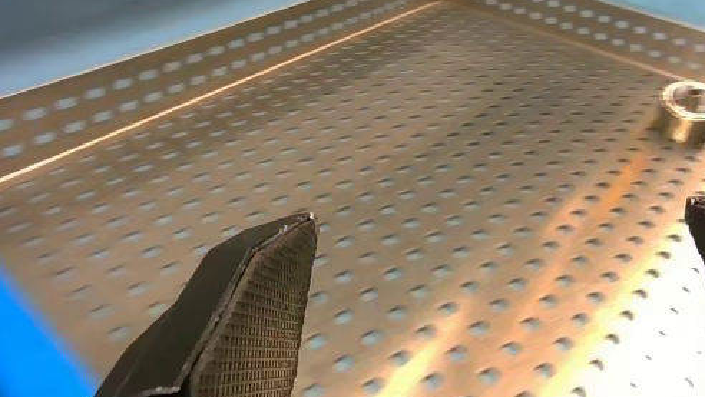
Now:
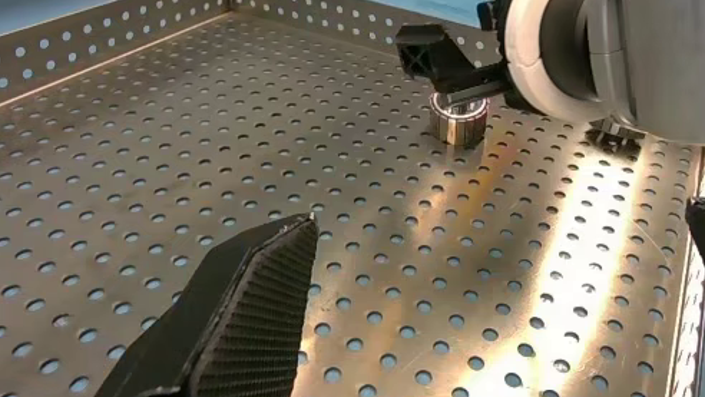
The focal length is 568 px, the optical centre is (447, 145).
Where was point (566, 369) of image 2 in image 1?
out of view
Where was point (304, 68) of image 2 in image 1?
[520, 57]
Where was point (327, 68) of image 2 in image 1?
[540, 59]
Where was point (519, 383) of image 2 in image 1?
out of view
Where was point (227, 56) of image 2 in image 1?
[448, 41]
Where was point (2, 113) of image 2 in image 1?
[274, 77]
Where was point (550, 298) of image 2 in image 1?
out of view
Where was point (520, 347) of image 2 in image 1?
out of view
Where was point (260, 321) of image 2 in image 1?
on the gripper
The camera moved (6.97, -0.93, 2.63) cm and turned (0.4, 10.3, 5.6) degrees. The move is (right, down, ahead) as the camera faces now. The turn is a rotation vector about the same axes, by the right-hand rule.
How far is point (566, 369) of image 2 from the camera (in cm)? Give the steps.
Match in image 1: out of view, so can't triangulate
Estimated depth ≈ 20.7 cm
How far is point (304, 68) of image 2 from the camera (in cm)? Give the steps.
Match in image 1: (520, 57)
Lens distortion: small
With the camera's turn undone = (520, 57) rotated by (-0.4, -10.3, -5.6) degrees = (409, 60)
Parallax in x = 409 - 304 = 105 px
Pixels from centre = 409 - 447 = -38 px
Depth = (focal length × move right - pixels from centre × move ahead) / parallax = (568 × 6.97 - (-38) × 2.63) / 105 = (3958.96 - (-99.94)) / 105 = 4058.9 / 105 = 38.7 cm
